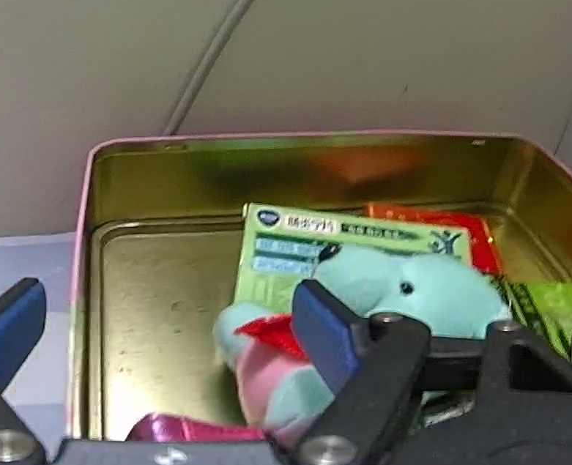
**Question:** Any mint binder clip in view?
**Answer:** No.

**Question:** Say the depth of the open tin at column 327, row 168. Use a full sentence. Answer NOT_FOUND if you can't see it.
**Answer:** As far as I can tell, the open tin at column 327, row 168 is 30.1 centimeters from the camera.

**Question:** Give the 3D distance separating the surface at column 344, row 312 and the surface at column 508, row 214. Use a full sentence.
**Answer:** The actual distance between the surface at column 344, row 312 and the surface at column 508, row 214 is close to 27.8 centimeters.

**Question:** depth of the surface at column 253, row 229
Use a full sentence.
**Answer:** The surface at column 253, row 229 is at a depth of 24.5 centimeters.

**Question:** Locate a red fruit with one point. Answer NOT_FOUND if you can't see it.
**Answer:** NOT_FOUND

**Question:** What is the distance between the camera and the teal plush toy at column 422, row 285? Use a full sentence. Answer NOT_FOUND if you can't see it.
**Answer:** In camera coordinates, the teal plush toy at column 422, row 285 has a depth of 17.4 centimeters.

